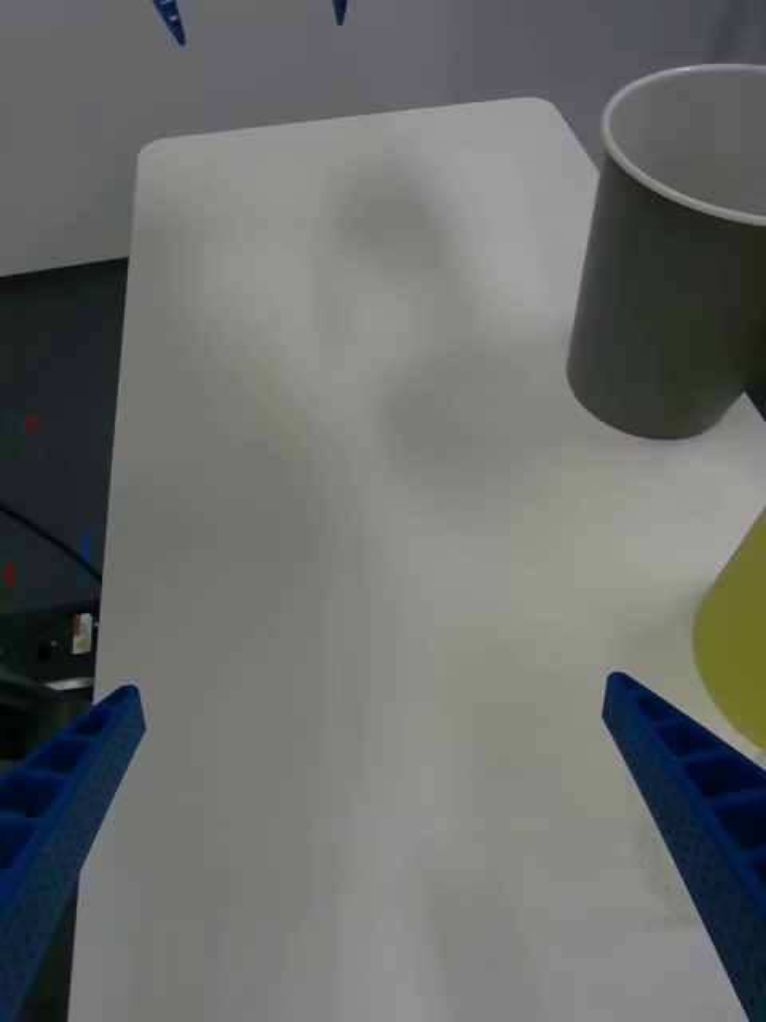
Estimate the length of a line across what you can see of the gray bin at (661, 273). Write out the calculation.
True size ≈ 28.8 cm
Opposite edges: (666, 71), (666, 439)
Apparent size = 439 - 71 = 368 px
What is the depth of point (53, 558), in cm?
132.2
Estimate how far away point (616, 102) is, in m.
0.450
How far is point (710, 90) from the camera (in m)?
0.481
